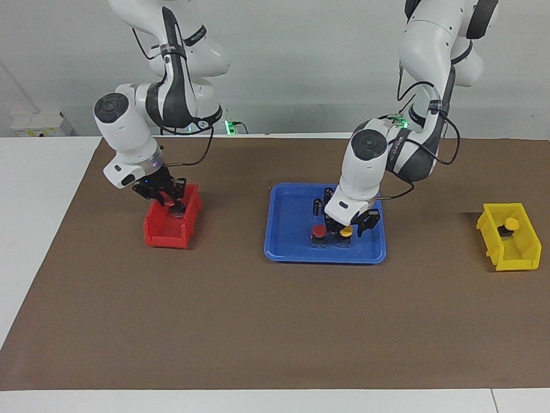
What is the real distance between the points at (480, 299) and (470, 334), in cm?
9.9
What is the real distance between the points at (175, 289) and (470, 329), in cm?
75.3
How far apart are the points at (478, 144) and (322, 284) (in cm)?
76.5
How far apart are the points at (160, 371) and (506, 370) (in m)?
0.80
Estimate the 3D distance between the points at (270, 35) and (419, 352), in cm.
141.7
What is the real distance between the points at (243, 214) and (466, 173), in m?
0.73
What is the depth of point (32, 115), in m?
1.85
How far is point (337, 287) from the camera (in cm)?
92.5
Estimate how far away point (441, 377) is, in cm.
79.8
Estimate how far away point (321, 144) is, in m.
1.23
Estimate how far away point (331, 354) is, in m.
0.83
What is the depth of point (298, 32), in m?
1.58
